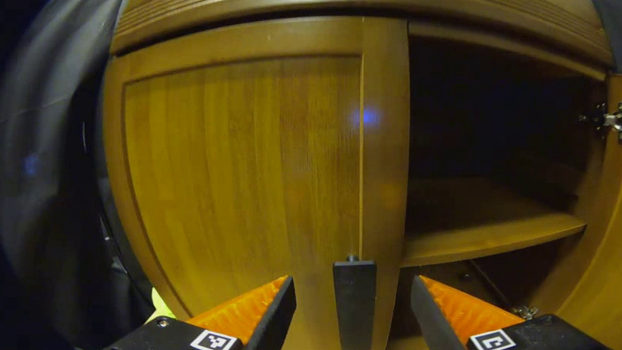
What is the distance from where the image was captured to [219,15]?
5.57 inches

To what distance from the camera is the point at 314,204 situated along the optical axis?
0.601 feet

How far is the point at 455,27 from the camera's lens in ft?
0.42

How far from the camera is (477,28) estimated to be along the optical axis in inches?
4.88

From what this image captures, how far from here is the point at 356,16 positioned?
0.434 ft

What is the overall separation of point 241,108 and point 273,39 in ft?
0.19

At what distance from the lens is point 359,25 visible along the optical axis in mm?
134

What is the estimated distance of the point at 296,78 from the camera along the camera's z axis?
0.15 m

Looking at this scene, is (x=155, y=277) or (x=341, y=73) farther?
(x=155, y=277)

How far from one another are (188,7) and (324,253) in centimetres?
25.7

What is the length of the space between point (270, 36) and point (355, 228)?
171 mm

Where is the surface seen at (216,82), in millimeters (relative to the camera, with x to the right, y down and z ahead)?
(-70, -73, 160)

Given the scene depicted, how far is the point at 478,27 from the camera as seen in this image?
0.12 metres

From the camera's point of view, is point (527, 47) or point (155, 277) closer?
point (527, 47)

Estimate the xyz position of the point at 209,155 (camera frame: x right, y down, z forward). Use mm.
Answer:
(-78, -16, 179)

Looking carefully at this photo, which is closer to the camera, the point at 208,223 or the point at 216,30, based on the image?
the point at 216,30

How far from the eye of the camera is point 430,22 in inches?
5.13

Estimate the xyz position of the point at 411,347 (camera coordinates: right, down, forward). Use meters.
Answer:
(0.143, 0.318, 0.286)

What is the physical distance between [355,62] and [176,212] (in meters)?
0.20

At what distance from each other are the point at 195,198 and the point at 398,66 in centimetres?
19.1

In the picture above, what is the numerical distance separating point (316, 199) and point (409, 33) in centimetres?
15.1
